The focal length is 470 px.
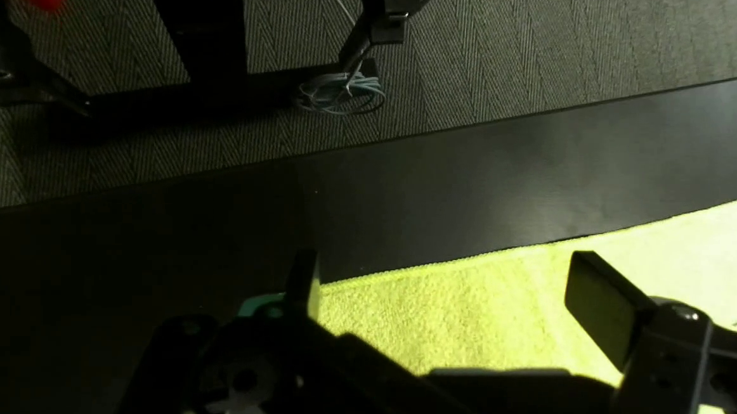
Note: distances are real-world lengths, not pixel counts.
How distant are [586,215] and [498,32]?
885mm

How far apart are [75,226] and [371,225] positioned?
0.485 ft

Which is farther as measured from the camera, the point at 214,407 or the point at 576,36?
the point at 576,36

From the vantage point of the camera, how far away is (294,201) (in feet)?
0.814

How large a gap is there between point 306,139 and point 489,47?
0.475 meters

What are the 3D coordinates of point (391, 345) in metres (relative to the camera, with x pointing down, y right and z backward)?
(0.079, 0.013, -0.267)

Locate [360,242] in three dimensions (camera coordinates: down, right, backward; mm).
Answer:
(20, -5, -261)

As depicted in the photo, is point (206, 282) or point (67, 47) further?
point (67, 47)

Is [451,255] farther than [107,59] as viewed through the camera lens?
No

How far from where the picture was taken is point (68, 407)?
0.223 m

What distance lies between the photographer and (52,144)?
85.0 cm

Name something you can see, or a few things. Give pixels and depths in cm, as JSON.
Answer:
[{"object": "cloth", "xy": [444, 319], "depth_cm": 27.5}]

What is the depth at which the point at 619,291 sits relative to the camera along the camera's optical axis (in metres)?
0.132

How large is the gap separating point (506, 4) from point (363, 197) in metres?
0.993

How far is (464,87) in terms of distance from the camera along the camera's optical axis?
1.044m

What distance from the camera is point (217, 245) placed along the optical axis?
23.7 centimetres

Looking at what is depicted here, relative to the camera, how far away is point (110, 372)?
22.7cm

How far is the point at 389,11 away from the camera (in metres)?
0.257
